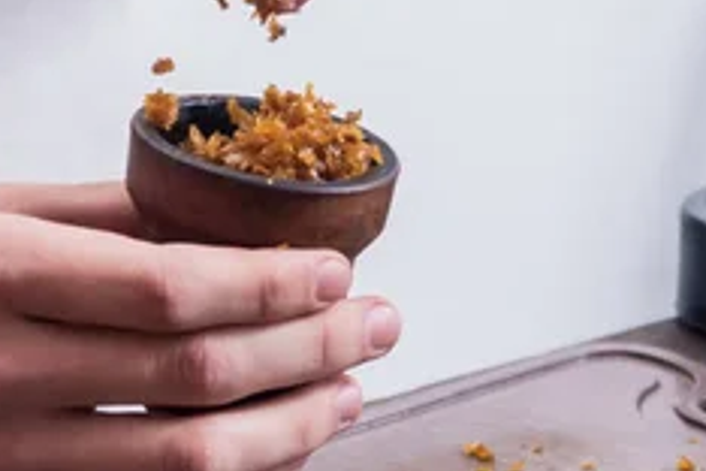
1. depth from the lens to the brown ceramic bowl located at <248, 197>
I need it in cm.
109.9 centimetres.
